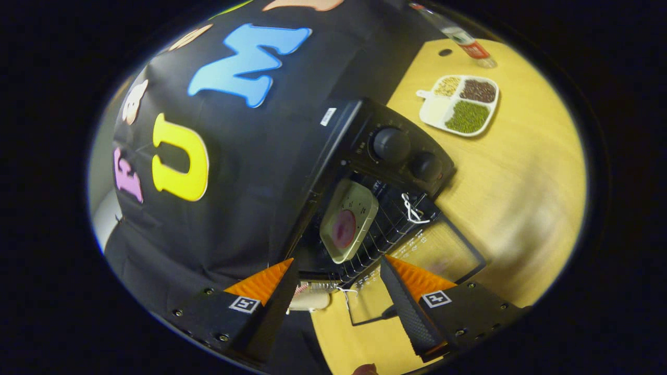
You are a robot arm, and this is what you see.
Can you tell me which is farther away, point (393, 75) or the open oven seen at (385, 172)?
Point (393, 75) is the more distant one.
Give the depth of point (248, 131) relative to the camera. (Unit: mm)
The camera is 379 mm from point (248, 131).
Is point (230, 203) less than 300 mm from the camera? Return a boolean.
False
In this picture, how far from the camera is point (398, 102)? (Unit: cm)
Somewhere near 37.1 cm.
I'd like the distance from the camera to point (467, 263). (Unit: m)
That's 0.146 m.
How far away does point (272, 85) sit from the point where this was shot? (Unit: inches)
The camera is 12.5 in from point (272, 85).
